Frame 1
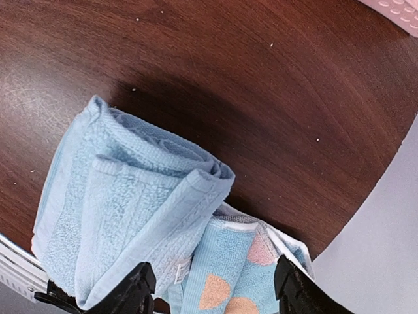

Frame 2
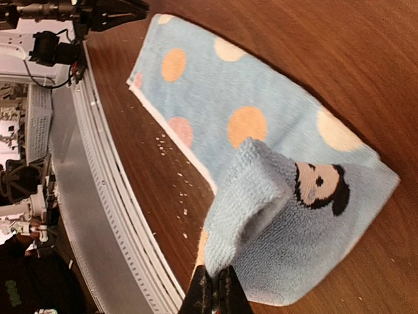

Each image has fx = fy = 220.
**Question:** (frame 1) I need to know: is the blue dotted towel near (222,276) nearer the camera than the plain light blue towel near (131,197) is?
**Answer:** no

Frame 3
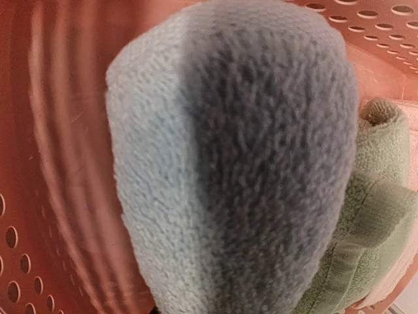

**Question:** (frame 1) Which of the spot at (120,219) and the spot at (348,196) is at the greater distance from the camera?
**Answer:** the spot at (348,196)

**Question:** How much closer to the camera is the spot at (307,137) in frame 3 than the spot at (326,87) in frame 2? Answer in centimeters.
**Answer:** 11.3 cm

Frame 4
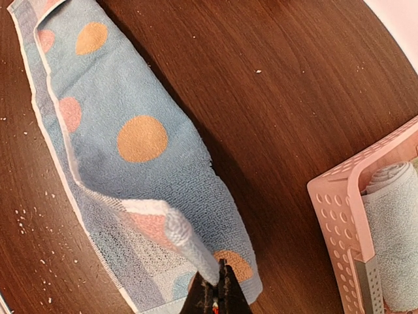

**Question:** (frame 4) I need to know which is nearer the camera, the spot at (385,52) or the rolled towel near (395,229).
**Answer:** the rolled towel near (395,229)

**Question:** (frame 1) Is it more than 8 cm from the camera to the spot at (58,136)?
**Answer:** yes

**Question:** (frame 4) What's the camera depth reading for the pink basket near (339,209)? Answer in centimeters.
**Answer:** around 14.5 cm

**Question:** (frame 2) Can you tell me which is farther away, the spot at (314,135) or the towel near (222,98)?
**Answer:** the towel near (222,98)

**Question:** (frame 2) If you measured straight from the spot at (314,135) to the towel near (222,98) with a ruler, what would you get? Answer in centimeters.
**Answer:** around 9.9 cm

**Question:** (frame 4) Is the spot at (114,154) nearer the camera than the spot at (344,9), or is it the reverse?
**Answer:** the spot at (114,154)

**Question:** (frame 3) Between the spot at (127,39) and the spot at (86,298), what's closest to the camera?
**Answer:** the spot at (127,39)

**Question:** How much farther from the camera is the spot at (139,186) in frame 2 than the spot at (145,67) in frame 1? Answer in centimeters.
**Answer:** 19.6 cm

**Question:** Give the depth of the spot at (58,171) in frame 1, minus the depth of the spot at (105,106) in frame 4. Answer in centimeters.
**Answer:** -6.9 cm

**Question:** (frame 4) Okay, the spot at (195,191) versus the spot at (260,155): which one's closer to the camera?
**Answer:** the spot at (195,191)

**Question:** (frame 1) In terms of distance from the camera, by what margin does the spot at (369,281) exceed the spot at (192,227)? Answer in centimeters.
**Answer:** around 3.1 cm

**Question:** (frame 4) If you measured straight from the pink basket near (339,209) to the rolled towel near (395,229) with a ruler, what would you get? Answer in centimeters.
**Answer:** around 8.1 cm

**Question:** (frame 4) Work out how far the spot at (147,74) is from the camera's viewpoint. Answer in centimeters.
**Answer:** around 19.0 cm

